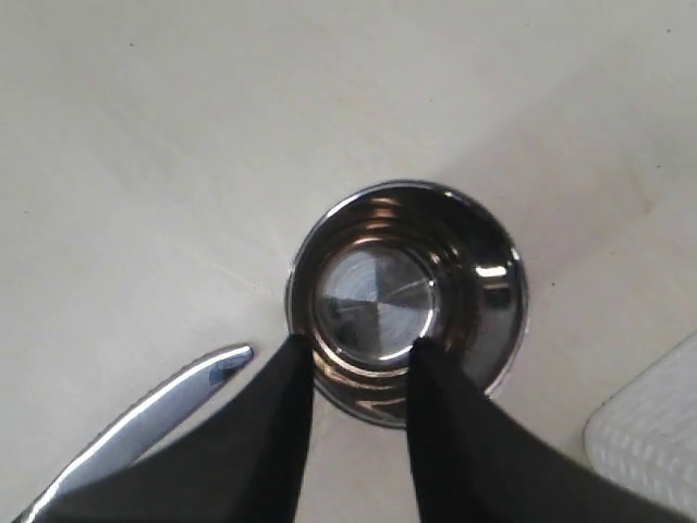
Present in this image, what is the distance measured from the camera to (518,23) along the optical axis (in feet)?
0.781

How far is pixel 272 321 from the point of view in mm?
220

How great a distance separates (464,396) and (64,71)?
0.213m

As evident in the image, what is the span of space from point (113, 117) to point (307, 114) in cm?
8.0

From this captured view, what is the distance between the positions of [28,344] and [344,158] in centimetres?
14.6

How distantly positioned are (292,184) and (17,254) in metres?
0.112

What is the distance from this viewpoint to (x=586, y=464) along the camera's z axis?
223mm

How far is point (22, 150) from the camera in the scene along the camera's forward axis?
0.219 m

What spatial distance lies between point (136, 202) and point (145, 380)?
7.2 cm

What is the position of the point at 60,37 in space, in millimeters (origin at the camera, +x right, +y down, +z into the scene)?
(-119, -84, 225)

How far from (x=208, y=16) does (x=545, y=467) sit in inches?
8.65

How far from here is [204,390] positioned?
0.707 ft

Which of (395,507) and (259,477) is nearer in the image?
(259,477)

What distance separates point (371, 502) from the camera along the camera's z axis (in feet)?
0.709

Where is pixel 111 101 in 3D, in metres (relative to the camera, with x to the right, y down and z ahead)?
(-0.097, -0.058, 0.224)

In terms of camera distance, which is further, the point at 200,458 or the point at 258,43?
the point at 258,43

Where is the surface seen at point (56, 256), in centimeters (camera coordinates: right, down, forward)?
(-11.7, 0.6, 21.7)

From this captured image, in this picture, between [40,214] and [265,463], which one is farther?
[40,214]

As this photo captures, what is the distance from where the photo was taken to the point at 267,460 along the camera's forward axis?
0.068m

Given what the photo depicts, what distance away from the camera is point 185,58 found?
0.227m

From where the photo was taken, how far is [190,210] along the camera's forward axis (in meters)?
0.222
